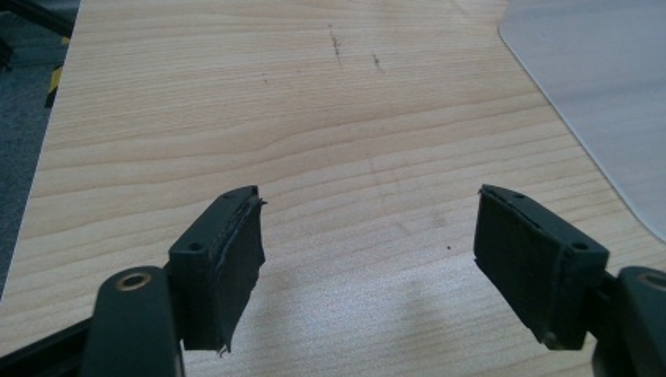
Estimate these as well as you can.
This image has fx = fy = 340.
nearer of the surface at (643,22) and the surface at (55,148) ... The surface at (55,148).
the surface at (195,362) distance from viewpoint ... 113mm.
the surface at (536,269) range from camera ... 75mm.
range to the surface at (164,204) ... 144mm.
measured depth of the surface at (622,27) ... 219mm.
